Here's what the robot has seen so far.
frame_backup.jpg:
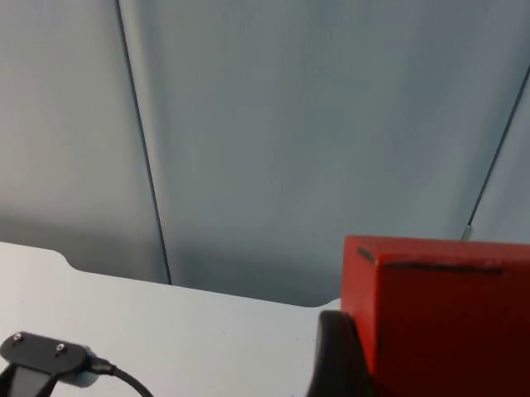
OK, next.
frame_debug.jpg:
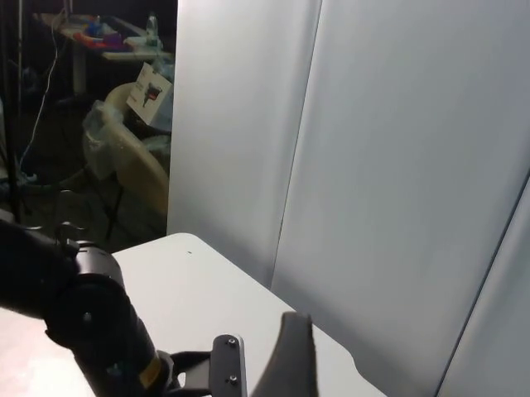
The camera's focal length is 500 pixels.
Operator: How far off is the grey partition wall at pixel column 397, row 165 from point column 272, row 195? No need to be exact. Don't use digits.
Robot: Thirty-one centimetres
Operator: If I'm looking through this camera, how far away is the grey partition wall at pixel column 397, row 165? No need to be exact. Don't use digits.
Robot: Eighty centimetres
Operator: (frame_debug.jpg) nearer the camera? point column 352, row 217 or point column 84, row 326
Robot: Point column 84, row 326
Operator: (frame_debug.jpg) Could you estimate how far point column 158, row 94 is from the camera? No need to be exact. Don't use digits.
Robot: Two hundred two centimetres
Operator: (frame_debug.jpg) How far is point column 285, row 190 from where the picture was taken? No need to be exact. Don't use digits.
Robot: One hundred centimetres
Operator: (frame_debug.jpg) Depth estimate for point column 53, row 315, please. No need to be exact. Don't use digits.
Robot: Thirty-three centimetres
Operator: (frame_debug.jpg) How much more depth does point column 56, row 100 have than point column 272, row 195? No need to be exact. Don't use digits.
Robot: Two hundred thirty-eight centimetres
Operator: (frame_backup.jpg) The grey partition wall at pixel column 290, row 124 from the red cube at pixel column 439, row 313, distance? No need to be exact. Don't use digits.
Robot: Fifty centimetres
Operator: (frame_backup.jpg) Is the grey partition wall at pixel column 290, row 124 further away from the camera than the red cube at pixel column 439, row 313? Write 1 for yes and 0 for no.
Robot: 1
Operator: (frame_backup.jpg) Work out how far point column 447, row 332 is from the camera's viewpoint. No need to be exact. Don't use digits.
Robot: Nine centimetres
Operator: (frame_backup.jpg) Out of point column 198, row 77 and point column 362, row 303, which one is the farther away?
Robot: Point column 198, row 77
